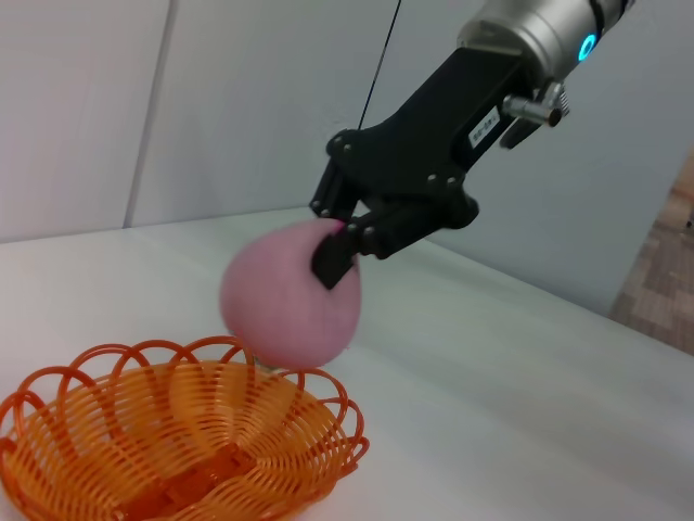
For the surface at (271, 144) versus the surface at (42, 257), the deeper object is the surface at (271, 144).
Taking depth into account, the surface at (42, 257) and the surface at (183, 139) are 170 mm apart.
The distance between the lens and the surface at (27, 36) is 425 mm.
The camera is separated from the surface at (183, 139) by 586 mm.
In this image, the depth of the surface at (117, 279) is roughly 479 mm.
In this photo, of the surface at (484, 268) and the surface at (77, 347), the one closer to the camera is the surface at (77, 347).
